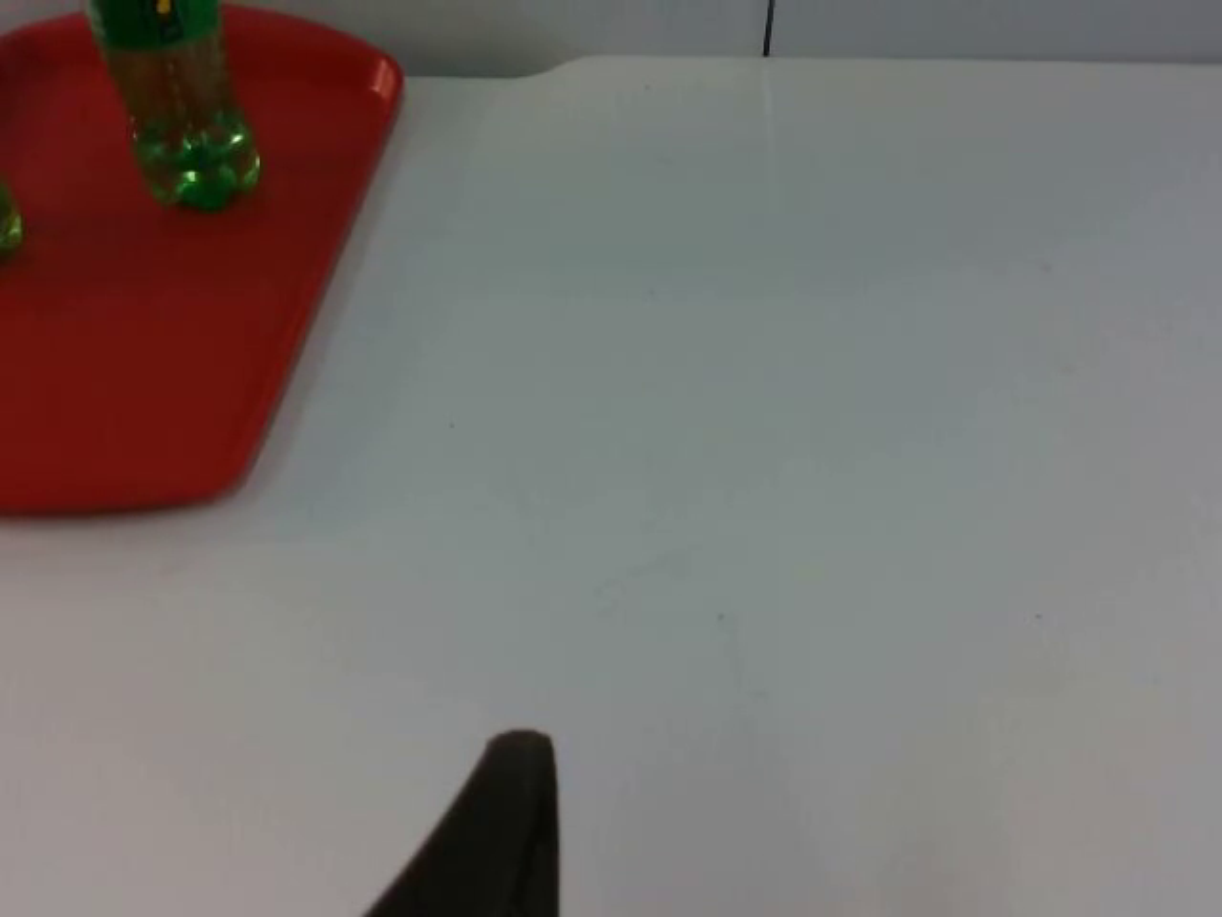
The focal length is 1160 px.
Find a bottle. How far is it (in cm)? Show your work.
Location: (163, 46)
Endpoints: (128, 111), (230, 85)
Size in pixels = sqrt((230 - 128)**2 + (111 - 85)**2) = 105 px
Real size ~ 5.1 cm
Depth = focal length * real size / size in pixels = 1160 * 5.1 / 105 = 56.3 cm
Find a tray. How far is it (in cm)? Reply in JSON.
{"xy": [155, 323], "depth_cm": 56.5}
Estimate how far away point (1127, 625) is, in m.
0.46
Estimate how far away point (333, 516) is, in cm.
49.2
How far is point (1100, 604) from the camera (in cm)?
46.5
